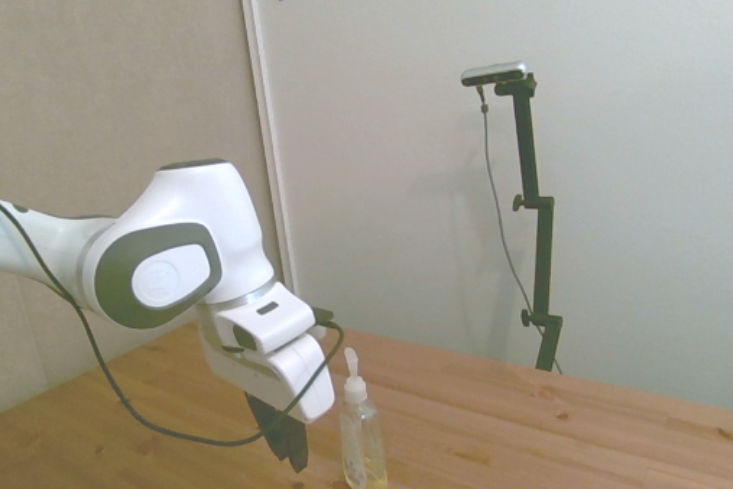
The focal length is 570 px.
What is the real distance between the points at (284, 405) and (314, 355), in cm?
6.7
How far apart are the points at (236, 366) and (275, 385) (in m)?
0.076
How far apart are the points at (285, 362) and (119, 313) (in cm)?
15.0
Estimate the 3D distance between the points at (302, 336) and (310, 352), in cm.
1.7
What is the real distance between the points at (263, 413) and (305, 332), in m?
0.151
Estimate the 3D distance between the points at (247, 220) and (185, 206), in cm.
6.2
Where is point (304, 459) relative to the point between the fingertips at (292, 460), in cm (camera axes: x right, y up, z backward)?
1.3, 1.0, 2.3
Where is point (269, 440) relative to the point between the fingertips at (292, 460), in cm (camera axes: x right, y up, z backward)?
-2.6, 2.3, 0.0
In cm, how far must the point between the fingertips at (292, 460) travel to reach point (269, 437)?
3.7
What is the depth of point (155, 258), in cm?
47.0
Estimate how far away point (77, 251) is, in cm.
51.2
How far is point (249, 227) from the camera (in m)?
0.540
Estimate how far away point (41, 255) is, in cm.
53.5
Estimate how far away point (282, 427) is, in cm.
59.8
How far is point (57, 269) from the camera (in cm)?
54.0
